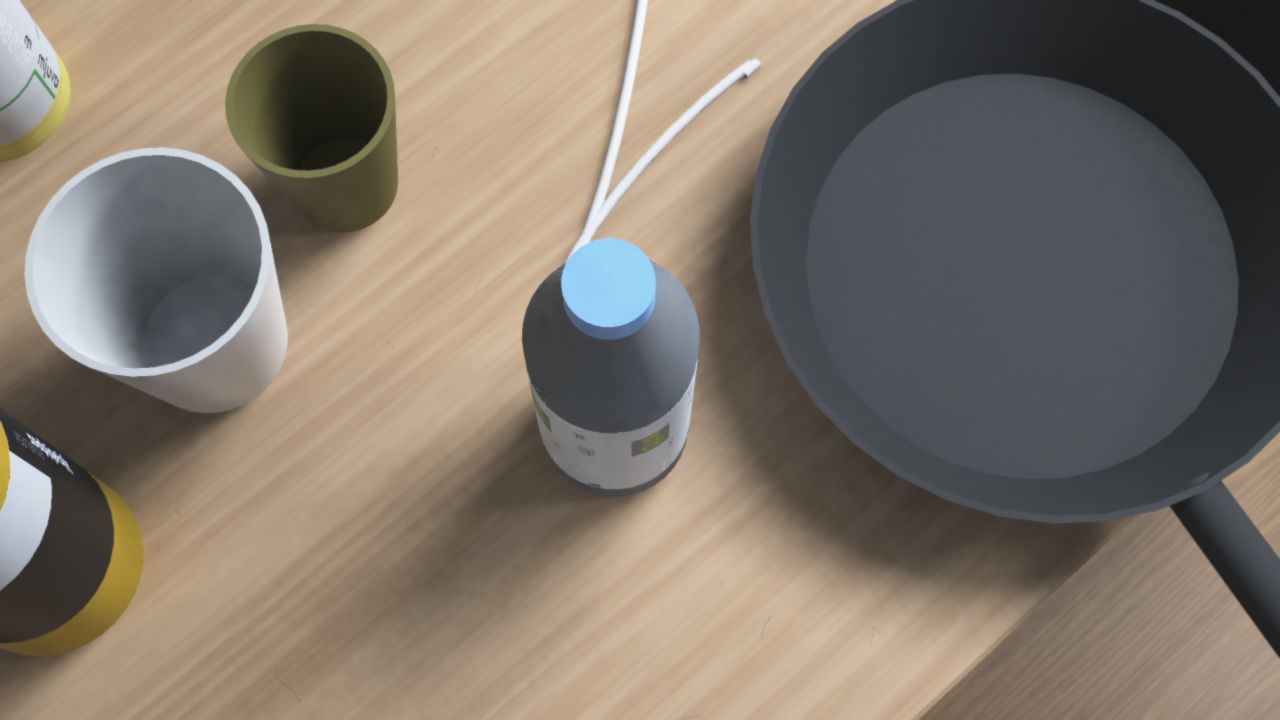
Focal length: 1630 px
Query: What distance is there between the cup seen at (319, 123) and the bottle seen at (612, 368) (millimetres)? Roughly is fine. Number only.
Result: 234
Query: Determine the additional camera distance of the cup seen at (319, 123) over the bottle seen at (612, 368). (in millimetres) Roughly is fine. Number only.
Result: 164
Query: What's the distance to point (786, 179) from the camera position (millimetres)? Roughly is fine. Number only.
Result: 687
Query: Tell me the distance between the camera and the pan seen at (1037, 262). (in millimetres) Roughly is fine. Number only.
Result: 703
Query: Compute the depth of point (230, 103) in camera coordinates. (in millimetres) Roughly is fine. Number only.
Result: 638
